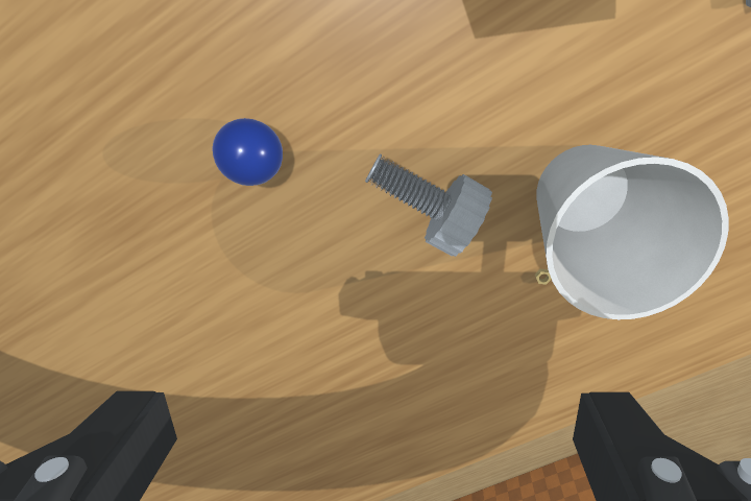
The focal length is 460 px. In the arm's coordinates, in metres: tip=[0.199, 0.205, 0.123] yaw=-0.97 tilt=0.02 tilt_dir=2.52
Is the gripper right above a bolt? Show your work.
Bolt: at (445, 209)
Going straight down, the gripper lands at: (411, 165)
Gap right in the picture: about 0.022 m
Gap up in the picture: about -0.017 m
Picture right, in the arm's axes = (cos(yaw), sin(yaw)) = (cos(-0.97), sin(-0.97)) = (0.565, -0.825)
Picture up, in the arm's axes = (-sin(yaw), cos(yaw)) = (0.825, 0.565)
Move = gap right * picture right + gap up * picture up = 0.022 * (0.565, -0.825) + (-0.017) * (0.825, 0.565) = (-0.002, -0.028) m
Target = tip + move = (0.199, 0.205) + (-0.002, -0.028) = (0.197, 0.177) m
Length of the move = sqrt((-0.002)^2 + (-0.028)^2) = 0.028 m
Lined up (within 0.02 m)? 0.028 >= 0.02, so no
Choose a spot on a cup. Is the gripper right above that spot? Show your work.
Cup: at (628, 230)
Going straight down, the gripper lands at: (411, 165)
Gap right in the picture: about 0.137 m
Gap up in the picture: about -0.033 m
Picture right, in the arm's axes = (cos(yaw), sin(yaw)) = (cos(-0.97), sin(-0.97)) = (0.565, -0.825)
Picture up, in the arm's axes = (-sin(yaw), cos(yaw)) = (0.825, 0.565)
Move = gap right * picture right + gap up * picture up = 0.137 * (0.565, -0.825) + (-0.033) * (0.825, 0.565) = (0.050, -0.132) m
Target = tip + move = (0.199, 0.205) + (0.050, -0.132) = (0.249, 0.073) m
Length of the move = sqrt(0.050^2 + (-0.132)^2) = 0.141 m
Lined up (within 0.02 m)? 0.141 >= 0.02, so no
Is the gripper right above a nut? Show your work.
Nut: at (542, 280)
Going straight down, the gripper lands at: (411, 165)
Gap right in the picture: about 0.094 m
Gap up in the picture: about -0.082 m
Picture right, in the arm's axes = (cos(yaw), sin(yaw)) = (cos(-0.97), sin(-0.97)) = (0.565, -0.825)
Picture up, in the arm's axes = (-sin(yaw), cos(yaw)) = (0.825, 0.565)
Move = gap right * picture right + gap up * picture up = 0.094 * (0.565, -0.825) + (-0.082) * (0.825, 0.565) = (-0.015, -0.124) m
Target = tip + move = (0.199, 0.205) + (-0.015, -0.124) = (0.184, 0.081) m
Length of the move = sqrt((-0.015)^2 + (-0.124)^2) = 0.125 m
Lined up (within 0.02 m)? 0.125 >= 0.02, so no
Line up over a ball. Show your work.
Ball: at (247, 151)
Going straight down, the gripper lands at: (411, 165)
Gap right in the picture: about -0.091 m
Gap up in the picture: about 0.018 m
Picture right, in the arm's axes = (cos(yaw), sin(yaw)) = (cos(-0.97), sin(-0.97)) = (0.565, -0.825)
Picture up, in the arm's axes = (-sin(yaw), cos(yaw)) = (0.825, 0.565)
Move = gap right * picture right + gap up * picture up = -0.091 * (0.565, -0.825) + 0.018 * (0.825, 0.565) = (-0.037, 0.085) m
Target = tip + move = (0.199, 0.205) + (-0.037, 0.085) = (0.162, 0.290) m
Length of the move = sqrt((-0.037)^2 + 0.085^2) = 0.093 m
Lined up already (within 0.02 m)? 0.093 >= 0.02, so no
